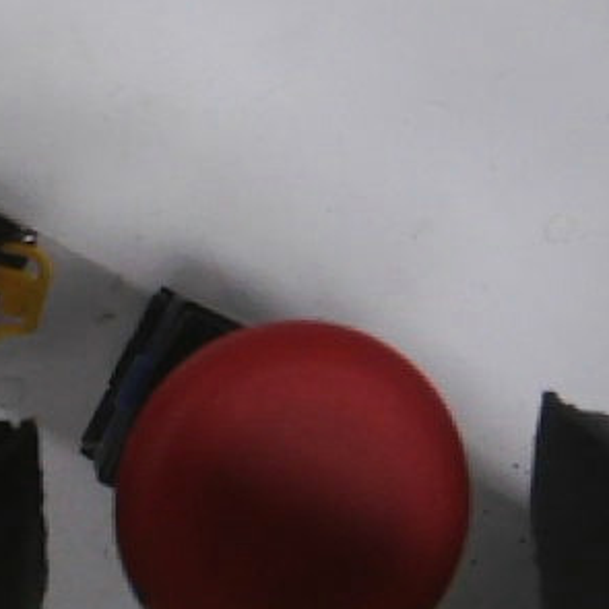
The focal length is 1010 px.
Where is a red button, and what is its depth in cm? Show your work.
Location: (292, 492)
Endpoints: (116, 503), (467, 503)
Size in the image = 467 - 116 = 351 px
Physical size: about 3.8 cm
Depth = focal length * physical size / size in the image = 1010 * 3.8 / 351 = 10.9 cm
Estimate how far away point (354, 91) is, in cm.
18.8
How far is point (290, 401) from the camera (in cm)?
10.8
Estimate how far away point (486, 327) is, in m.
0.193
